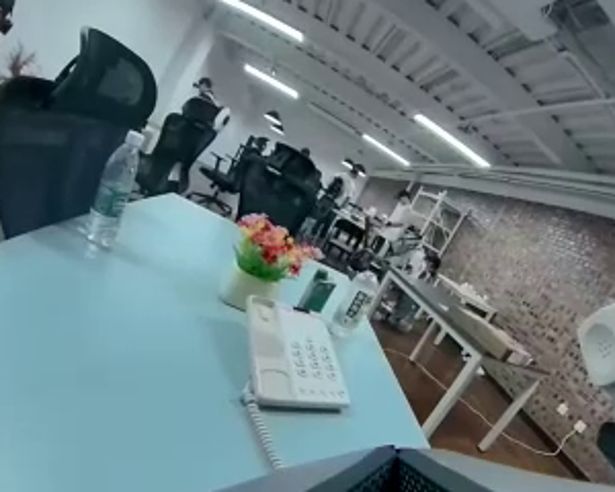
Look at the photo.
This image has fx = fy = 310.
The camera is separated from the spot at column 511, row 58 by 2.31 m.
The spot at column 501, row 285 has a depth from the camera of 3.48 m.
Of the pair the spot at column 462, row 445 and the spot at column 349, row 19, the one farther out is the spot at column 349, row 19.
From where the picture was taken, the spot at column 497, row 44 is about 2.28 m away.
